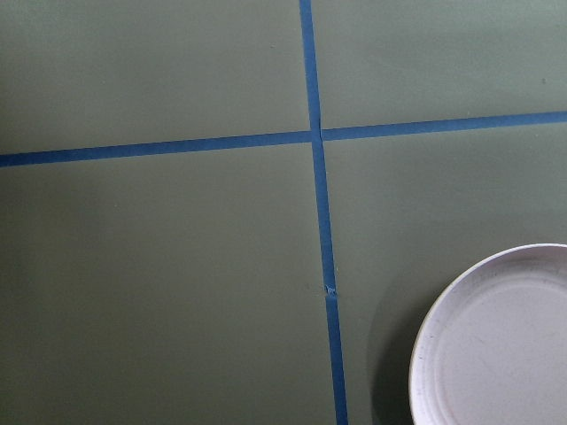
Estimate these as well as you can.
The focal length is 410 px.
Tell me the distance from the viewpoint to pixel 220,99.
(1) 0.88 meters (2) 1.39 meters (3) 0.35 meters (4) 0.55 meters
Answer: 3
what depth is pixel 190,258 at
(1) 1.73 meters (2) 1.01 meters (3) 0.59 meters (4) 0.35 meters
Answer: 4
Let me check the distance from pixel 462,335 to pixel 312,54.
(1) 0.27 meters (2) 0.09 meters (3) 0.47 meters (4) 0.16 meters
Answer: 1
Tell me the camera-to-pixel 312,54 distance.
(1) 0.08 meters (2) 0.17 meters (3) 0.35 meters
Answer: 3
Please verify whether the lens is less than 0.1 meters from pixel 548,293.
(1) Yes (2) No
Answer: 2
